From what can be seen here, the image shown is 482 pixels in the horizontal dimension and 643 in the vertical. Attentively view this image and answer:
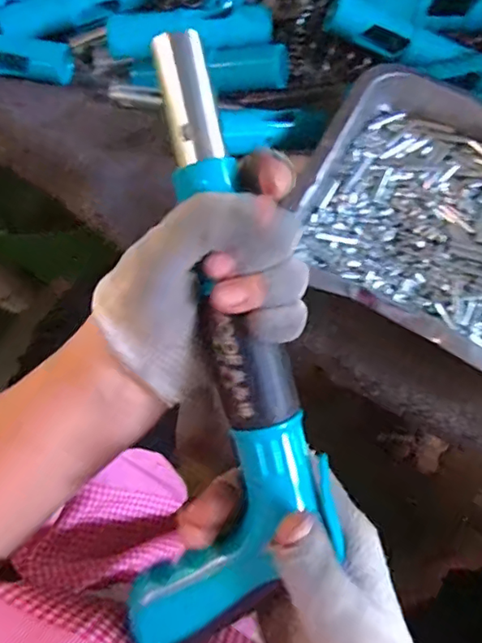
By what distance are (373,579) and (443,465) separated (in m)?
0.138

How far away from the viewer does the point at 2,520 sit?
0.955 feet

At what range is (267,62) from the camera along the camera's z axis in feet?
1.237

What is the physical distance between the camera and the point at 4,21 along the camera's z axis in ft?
1.288

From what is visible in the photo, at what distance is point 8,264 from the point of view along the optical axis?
0.846 m

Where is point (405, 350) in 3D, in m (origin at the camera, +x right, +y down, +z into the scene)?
(0.107, 0.018, 0.359)

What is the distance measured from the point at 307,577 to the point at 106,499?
286 millimetres

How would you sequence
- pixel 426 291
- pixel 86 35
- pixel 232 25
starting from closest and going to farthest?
1. pixel 426 291
2. pixel 232 25
3. pixel 86 35

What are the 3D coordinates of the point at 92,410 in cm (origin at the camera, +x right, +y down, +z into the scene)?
(-7.3, 4.3, 26.5)

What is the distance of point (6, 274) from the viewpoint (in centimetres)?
85.3

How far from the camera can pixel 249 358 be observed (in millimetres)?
233

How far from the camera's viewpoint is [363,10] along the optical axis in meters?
0.386

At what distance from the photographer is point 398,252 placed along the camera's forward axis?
35.4 centimetres

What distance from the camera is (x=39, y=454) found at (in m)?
0.280

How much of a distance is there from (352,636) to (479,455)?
172 millimetres

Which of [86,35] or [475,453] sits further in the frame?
[86,35]

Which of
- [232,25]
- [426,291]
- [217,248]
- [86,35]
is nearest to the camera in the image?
[217,248]

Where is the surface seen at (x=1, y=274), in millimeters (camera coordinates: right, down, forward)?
(-383, -75, 846)

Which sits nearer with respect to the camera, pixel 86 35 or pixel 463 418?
pixel 463 418

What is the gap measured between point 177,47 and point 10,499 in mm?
242

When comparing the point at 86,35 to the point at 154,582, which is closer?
the point at 154,582

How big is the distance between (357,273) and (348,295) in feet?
0.081

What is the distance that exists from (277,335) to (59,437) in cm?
12.6
